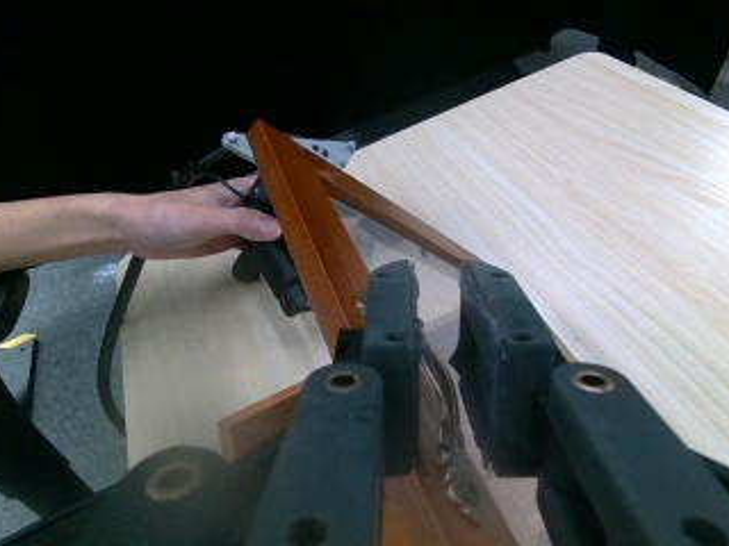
Question: which of point (534, 146) and point (167, 212) does the camera see from farther away
Tell me briefly.
Answer: Checking point (534, 146) against point (167, 212), the farther from the camera turns out to be point (534, 146).

Question: what depth is point (358, 103) at
Tell me briefly.
Answer: The range from the camera to point (358, 103) is 1001 millimeters.

Question: Is point (584, 103) set back farther from the camera than point (5, 346)?
Answer: no

Question: Which of point (37, 503) and point (718, 296) is the camera farther from? Tell me briefly.
Answer: Of point (37, 503) and point (718, 296), the more distant from the viewpoint is point (37, 503).

Question: Point (534, 146) is how far from point (358, 103)? Tell me briefly.
Answer: The segment joining point (358, 103) and point (534, 146) has a length of 584 millimeters.

